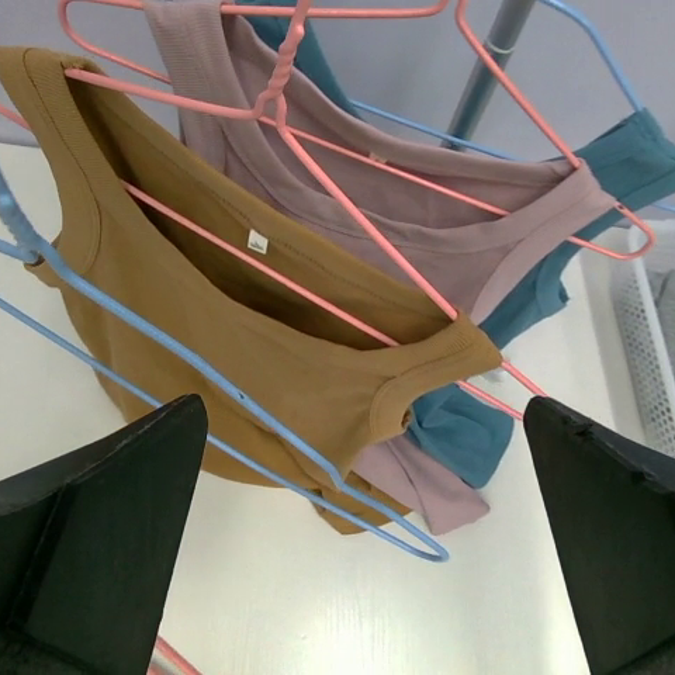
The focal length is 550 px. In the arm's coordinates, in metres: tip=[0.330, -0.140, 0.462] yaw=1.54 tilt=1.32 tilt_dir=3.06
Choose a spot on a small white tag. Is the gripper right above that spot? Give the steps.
Small white tag: pixel (258, 242)
Going straight down, the gripper lands at: (274, 550)
Error right in the image ≈ -0.040 m
Error up in the image ≈ 0.132 m
Image right, in the arm's axes = (cos(yaw), sin(yaw)) = (cos(1.54), sin(1.54)) = (0.031, 1.000)
Image up, in the arm's axes = (-sin(yaw), cos(yaw)) = (-1.000, 0.031)
Move = error right × image right + error up × image up = -0.040 × (0.031, 1.000) + 0.132 × (-1.000, 0.031) = (-0.133, -0.036) m
New position = tip + move = (0.330, -0.140) + (-0.133, -0.036) = (0.197, -0.176) m
Length of the move = √((-0.133)² + (-0.036)²) = 0.138 m
Lined up (within 0.02 m)? 0.138 ≥ 0.02, so no
